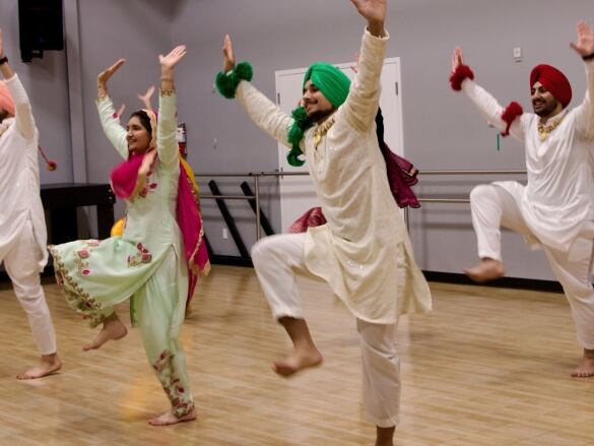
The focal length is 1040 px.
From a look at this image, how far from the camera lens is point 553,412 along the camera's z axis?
4677mm

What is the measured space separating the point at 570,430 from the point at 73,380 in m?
2.73

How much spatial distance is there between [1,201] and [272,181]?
5.13m

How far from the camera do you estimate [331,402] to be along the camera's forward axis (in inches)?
197

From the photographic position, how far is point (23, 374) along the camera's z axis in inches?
231

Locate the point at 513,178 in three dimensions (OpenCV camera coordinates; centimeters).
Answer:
(177, -37, 850)

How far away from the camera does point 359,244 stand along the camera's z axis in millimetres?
3744

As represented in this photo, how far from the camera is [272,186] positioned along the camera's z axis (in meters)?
10.6

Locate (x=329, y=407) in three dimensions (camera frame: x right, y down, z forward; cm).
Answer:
(15, 88, 491)

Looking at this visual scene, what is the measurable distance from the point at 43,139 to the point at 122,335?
6.25 meters

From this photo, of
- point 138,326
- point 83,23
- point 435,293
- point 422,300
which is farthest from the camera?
point 83,23

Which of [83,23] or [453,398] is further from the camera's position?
[83,23]

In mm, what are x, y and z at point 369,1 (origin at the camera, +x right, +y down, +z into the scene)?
(239, -733, 3437)

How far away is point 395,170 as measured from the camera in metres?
3.91

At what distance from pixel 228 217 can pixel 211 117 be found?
1.14m

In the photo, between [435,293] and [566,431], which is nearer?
[566,431]

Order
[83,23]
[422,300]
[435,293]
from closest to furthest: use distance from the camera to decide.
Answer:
[422,300] < [435,293] < [83,23]

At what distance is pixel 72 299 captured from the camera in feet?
15.2

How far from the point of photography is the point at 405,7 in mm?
9233

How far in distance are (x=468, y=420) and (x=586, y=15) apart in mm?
4482

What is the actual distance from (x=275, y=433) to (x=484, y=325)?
9.21 ft

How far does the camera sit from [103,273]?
15.1 feet

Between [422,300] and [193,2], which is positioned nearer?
[422,300]
